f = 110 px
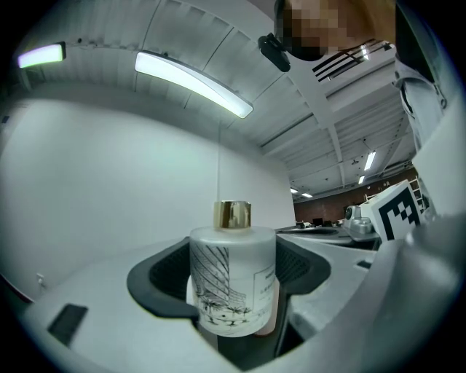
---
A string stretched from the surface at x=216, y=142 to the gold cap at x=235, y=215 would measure 1.48 metres.
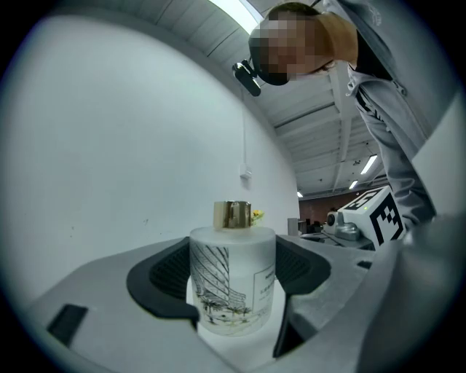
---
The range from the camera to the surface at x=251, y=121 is 1.02 metres.
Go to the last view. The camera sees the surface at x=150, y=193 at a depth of 0.33 metres.
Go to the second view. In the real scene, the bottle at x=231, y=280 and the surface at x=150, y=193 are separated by 0.40 metres, point to point.
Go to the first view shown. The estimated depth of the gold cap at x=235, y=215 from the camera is 0.08 metres.
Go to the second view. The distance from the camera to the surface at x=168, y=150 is 0.40 metres.
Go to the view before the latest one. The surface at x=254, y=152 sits 1.93 metres from the camera.
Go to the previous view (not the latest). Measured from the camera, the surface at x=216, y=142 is 1.41 metres away.
